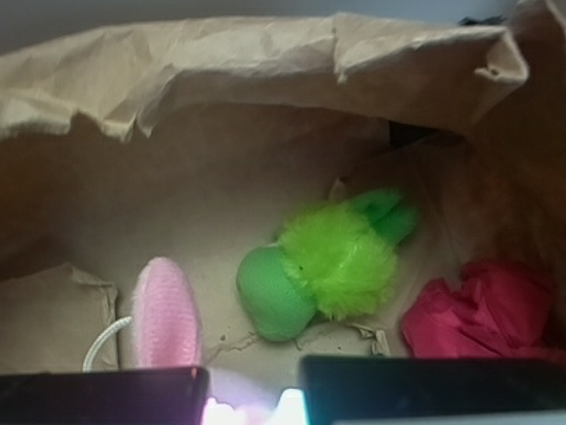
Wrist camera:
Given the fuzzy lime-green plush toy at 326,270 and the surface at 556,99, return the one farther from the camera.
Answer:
The fuzzy lime-green plush toy at 326,270.
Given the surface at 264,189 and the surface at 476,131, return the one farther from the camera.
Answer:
The surface at 264,189.
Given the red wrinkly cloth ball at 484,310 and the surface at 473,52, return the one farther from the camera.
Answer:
The red wrinkly cloth ball at 484,310.
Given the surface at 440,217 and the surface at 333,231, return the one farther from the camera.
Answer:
The surface at 440,217.
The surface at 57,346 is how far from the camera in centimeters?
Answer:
19.3 centimeters.
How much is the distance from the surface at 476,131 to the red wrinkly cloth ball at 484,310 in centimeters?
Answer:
6.1 centimeters.
